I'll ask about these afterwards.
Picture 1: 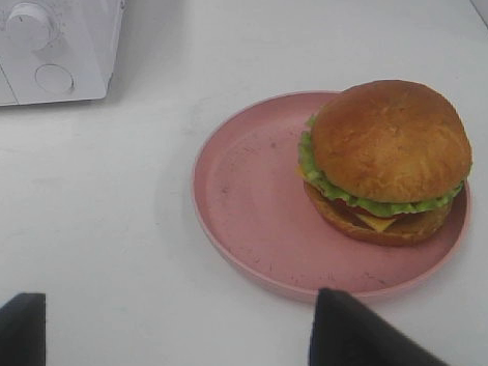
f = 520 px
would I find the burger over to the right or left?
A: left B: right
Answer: B
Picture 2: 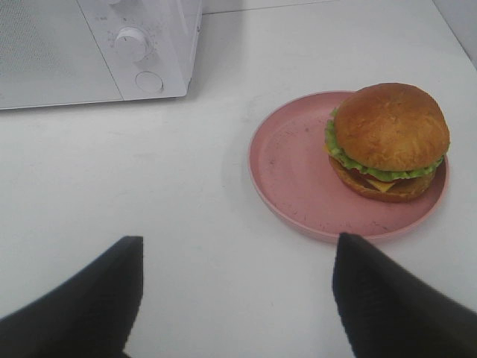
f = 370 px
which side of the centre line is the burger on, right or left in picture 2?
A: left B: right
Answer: B
